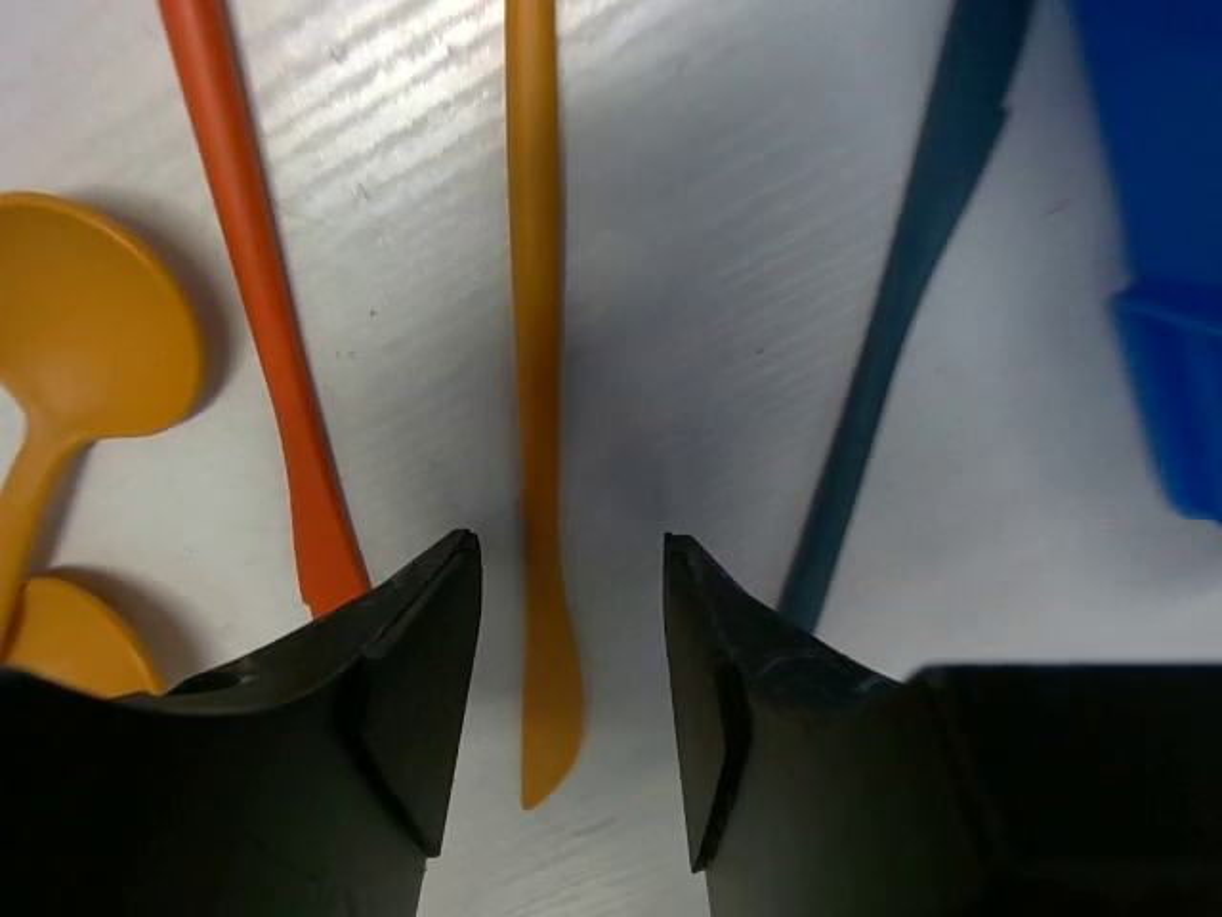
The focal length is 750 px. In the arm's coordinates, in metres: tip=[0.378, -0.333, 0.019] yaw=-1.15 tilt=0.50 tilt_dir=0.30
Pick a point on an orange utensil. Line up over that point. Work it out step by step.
Orange utensil: at (333, 577)
Where the gripper would land: (569, 540)
Error right in the picture ≈ -0.049 m
Error up in the picture ≈ -0.007 m
Picture right, in the arm's axes = (cos(yaw), sin(yaw)) = (cos(-1.15), sin(-1.15)) = (0.408, -0.913)
Picture up, in the arm's axes = (-sin(yaw), cos(yaw)) = (0.913, 0.408)
Move = error right × picture right + error up × picture up = -0.049 × (0.408, -0.913) + (-0.007) × (0.913, 0.408) = (-0.026, 0.042) m
New position = tip + move = (0.378, -0.333) + (-0.026, 0.042) = (0.352, -0.291) m
Distance to move = √((-0.026)² + 0.042²) = 0.049 m
Lined up already (within 0.02 m)? 0.049 ≥ 0.02, so no
